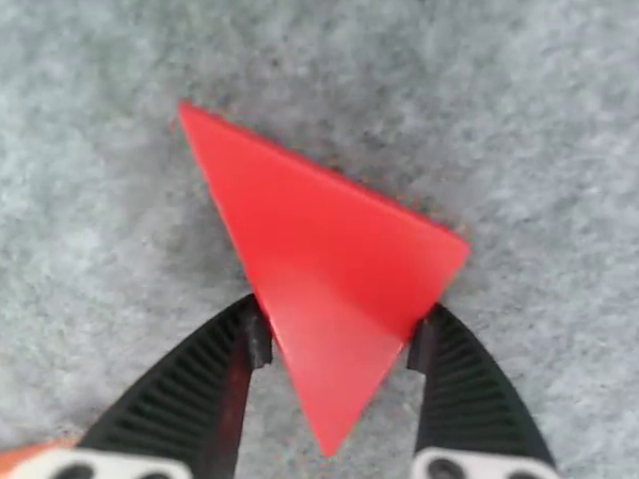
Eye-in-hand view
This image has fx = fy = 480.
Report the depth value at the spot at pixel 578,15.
I'd estimate 92 millimeters.
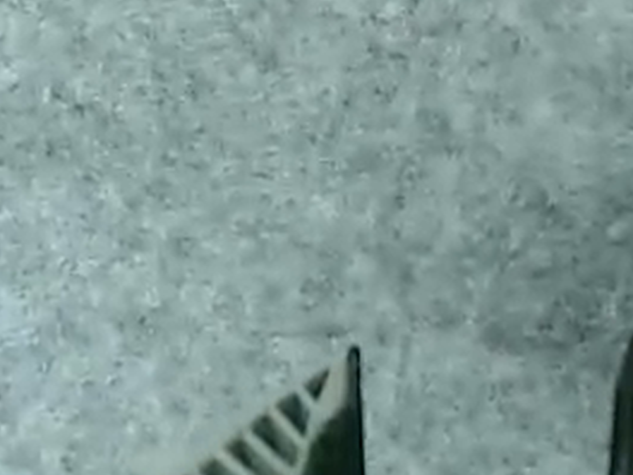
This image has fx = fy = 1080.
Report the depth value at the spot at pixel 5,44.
I'd estimate 194 millimeters.
